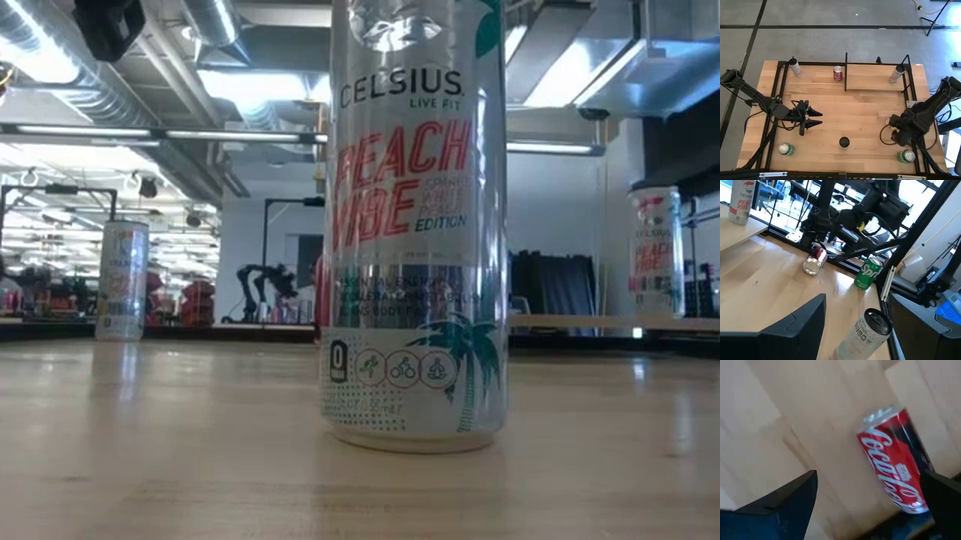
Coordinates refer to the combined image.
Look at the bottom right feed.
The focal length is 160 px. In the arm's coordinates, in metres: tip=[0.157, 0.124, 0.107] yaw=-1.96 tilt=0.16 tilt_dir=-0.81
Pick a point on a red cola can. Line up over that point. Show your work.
Red cola can: pixel (895, 472)
Where the gripper would land: (856, 446)
Error right in the picture: about 0.038 m
Error up in the picture: about -0.020 m
Picture right, in the arm's axes = (cos(yaw), sin(yaw)) = (cos(-1.96), sin(-1.96)) = (-0.379, -0.925)
Picture up, in the arm's axes = (-sin(yaw), cos(yaw)) = (0.925, -0.379)
Move = error right * picture right + error up * picture up = 0.038 * (-0.379, -0.925) + (-0.020) * (0.925, -0.379) = (-0.033, -0.028) m
Target = tip + move = (0.157, 0.124) + (-0.033, -0.028) = (0.124, 0.096) m
Distance to move = sqrt((-0.033)^2 + (-0.028)^2) = 0.043 m
Lined up before the move (within 0.02 m)? 0.043 >= 0.02, so no
